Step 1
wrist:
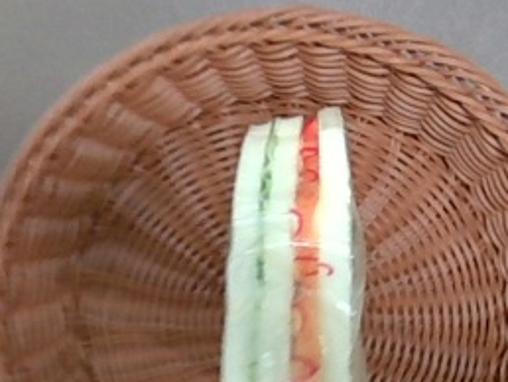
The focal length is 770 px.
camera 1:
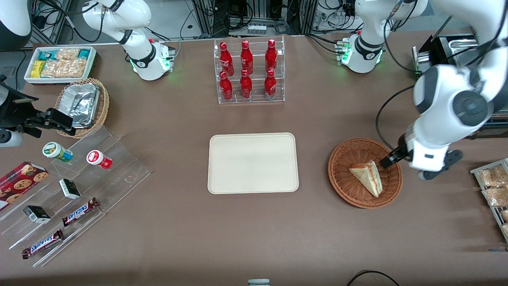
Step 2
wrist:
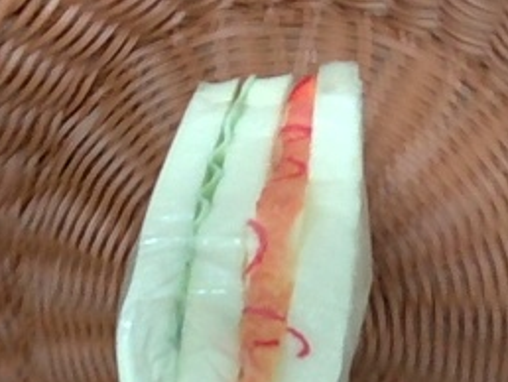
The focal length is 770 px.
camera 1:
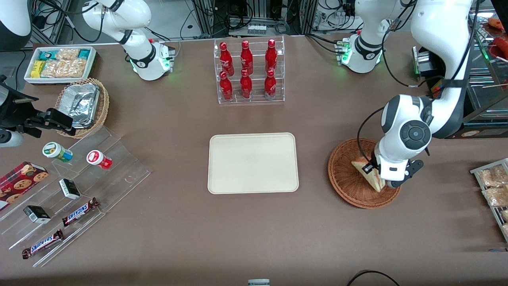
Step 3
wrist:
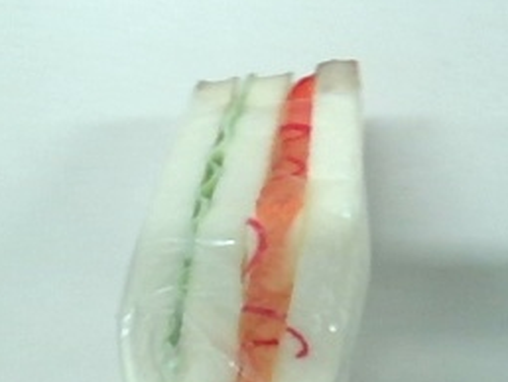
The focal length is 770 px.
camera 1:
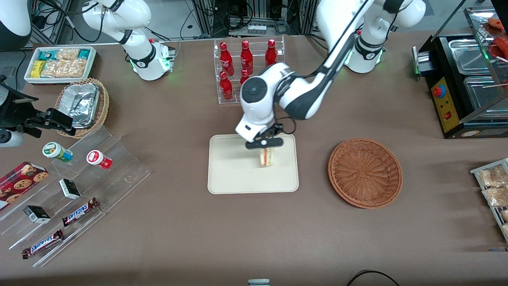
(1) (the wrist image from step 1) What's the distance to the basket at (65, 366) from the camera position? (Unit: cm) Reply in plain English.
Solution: It's roughly 39 cm from the lens.
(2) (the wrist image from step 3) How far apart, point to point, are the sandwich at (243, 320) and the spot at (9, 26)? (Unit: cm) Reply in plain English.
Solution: Roughly 18 cm in a straight line.
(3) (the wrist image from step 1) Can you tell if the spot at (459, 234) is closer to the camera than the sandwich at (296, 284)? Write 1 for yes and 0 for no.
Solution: 0
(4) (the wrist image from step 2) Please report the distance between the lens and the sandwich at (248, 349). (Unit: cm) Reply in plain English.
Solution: Roughly 15 cm.
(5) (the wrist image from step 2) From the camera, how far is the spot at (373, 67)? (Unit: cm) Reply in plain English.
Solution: Roughly 27 cm.
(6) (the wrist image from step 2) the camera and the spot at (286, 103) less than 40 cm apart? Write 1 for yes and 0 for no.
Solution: 1
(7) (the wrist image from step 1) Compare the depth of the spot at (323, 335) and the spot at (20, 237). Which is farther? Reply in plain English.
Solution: Probably the spot at (20, 237).
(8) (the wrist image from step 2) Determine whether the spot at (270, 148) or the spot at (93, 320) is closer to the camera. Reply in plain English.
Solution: The closer one is the spot at (270, 148).
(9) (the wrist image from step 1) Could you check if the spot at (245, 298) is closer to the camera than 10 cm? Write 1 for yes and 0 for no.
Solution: 0
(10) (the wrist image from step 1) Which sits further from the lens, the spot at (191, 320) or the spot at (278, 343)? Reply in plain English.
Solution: It would be the spot at (191, 320).
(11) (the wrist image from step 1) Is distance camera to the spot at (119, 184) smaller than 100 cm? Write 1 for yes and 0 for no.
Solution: 1
